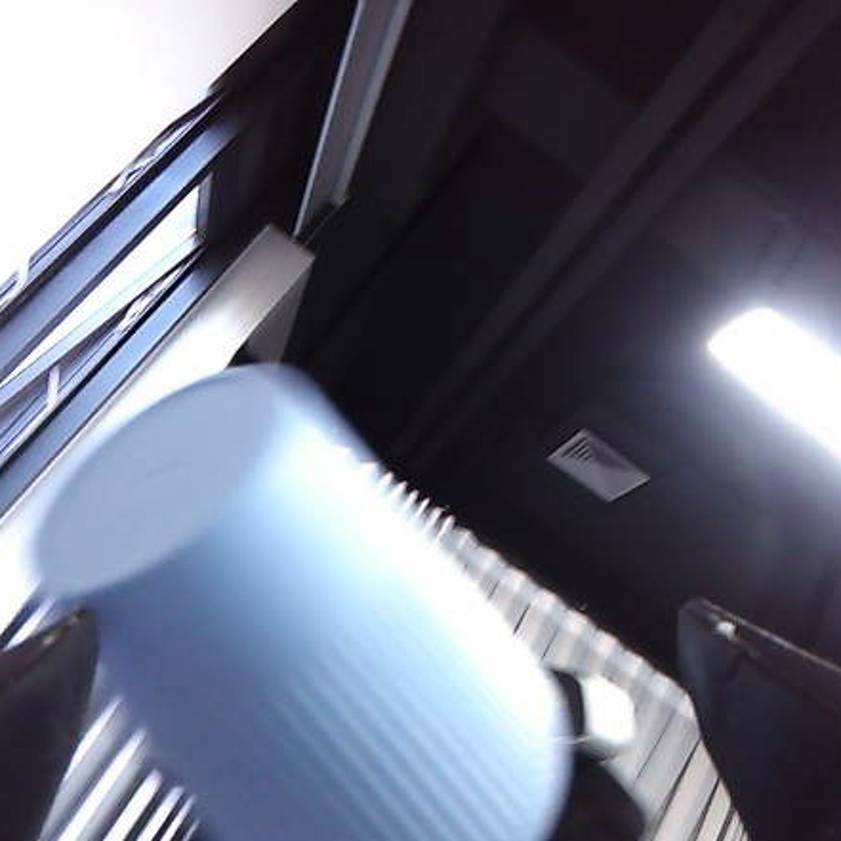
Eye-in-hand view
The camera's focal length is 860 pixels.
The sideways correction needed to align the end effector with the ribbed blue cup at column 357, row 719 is 0.5 centimeters to the left.
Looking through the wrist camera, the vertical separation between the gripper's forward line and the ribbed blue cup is 1.7 centimeters down.
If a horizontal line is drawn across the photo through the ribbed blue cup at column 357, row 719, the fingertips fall above it.
